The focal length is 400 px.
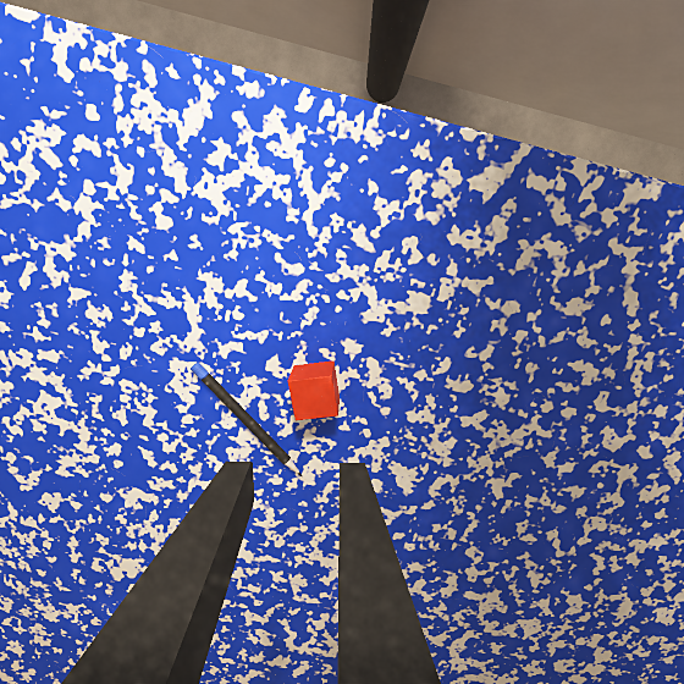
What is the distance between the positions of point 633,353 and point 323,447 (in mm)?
250

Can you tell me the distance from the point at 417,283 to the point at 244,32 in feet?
3.655

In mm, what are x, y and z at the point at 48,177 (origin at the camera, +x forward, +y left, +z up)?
(273, 203, 113)

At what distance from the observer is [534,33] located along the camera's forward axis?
0.716 meters

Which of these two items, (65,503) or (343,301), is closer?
(343,301)

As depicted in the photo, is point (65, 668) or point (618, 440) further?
point (65, 668)

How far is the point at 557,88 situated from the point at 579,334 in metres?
0.902

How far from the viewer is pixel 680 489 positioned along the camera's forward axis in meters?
0.332

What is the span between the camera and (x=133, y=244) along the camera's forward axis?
11.24 inches

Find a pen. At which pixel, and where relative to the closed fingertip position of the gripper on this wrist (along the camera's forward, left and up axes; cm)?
(243, 415), offset (21.8, 6.7, -2.5)

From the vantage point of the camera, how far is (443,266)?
0.283 metres

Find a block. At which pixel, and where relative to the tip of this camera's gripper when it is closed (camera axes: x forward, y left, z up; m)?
(314, 390), offset (0.183, 0.008, 0.000)

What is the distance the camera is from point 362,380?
1.021ft

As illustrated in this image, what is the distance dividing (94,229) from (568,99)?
110.6 cm

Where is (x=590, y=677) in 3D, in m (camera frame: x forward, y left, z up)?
(0.400, -0.251, -0.338)

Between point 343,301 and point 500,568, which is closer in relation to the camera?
point 343,301

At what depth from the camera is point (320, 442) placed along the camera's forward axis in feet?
1.080

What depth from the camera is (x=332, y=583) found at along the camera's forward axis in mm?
374

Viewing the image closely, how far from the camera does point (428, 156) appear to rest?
0.860ft
